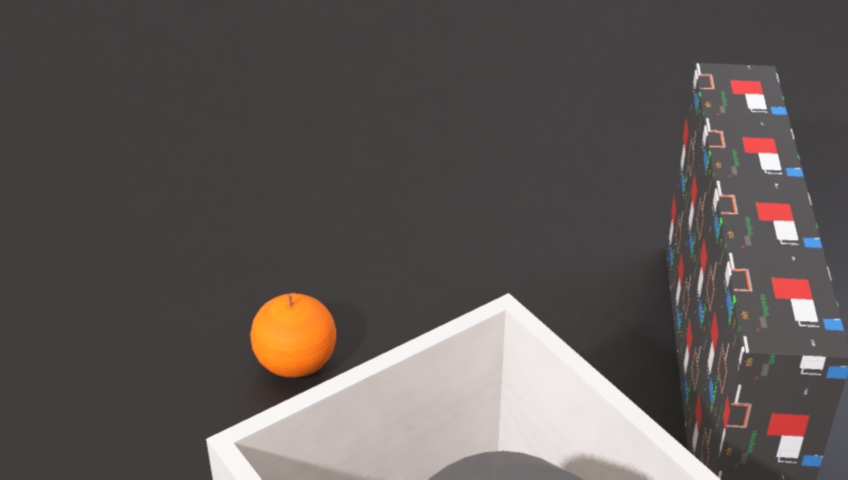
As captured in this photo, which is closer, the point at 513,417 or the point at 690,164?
the point at 513,417

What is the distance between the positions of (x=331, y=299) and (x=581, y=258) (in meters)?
0.210

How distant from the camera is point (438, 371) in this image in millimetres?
725

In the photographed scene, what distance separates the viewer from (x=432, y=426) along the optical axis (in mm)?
751

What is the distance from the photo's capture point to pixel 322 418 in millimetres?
685

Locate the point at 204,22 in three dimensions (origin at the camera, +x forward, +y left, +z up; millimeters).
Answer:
(1341, 235, 233)

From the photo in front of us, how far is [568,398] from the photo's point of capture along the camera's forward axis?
0.709 metres

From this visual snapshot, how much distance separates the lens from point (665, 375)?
92.8cm

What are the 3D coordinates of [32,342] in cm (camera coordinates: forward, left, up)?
(95.7, 29.9, -7.8)

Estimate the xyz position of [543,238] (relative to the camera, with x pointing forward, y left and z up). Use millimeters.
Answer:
(1054, -101, 1)

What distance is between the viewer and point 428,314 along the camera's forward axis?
0.981 m

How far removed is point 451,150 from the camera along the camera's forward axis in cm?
115.5

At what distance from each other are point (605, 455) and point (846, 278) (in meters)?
0.406

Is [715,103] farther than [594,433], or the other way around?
[715,103]

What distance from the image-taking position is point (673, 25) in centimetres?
133.5

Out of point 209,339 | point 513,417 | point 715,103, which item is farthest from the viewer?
point 209,339

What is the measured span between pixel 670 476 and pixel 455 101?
632 millimetres

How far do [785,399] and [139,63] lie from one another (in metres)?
0.797

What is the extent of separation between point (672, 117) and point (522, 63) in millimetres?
170

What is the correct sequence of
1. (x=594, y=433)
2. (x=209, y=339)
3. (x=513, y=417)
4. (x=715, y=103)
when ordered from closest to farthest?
(x=594, y=433) < (x=513, y=417) < (x=715, y=103) < (x=209, y=339)

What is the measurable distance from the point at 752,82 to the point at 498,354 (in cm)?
31.0

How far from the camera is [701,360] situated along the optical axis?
0.832 meters

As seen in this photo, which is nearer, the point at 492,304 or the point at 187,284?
the point at 492,304
